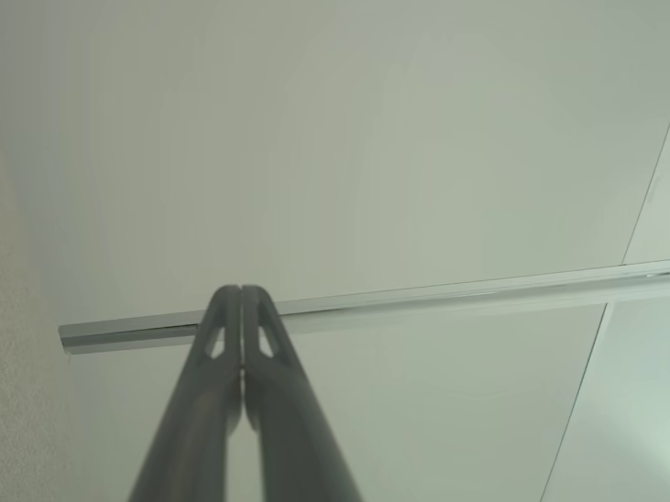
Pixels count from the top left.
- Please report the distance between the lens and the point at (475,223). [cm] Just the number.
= 80.3
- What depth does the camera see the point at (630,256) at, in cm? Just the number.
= 90.1
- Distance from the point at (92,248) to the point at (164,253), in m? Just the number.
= 0.112
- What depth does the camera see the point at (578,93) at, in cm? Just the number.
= 75.1
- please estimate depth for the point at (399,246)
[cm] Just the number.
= 78.8
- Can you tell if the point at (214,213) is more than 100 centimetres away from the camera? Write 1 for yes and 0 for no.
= 0
